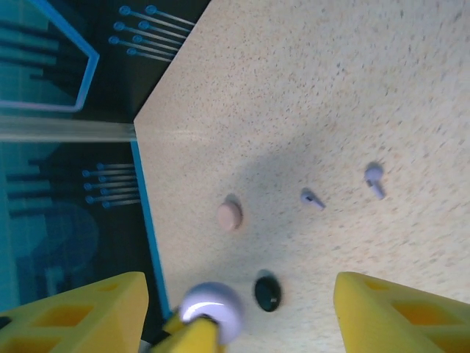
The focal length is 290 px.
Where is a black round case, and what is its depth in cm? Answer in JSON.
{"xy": [268, 293], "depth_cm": 40.2}
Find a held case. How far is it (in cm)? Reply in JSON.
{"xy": [213, 309], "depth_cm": 20.2}
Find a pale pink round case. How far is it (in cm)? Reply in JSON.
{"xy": [229, 215], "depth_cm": 46.2}
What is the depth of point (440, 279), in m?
0.25
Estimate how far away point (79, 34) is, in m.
0.51
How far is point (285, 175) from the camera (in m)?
0.39
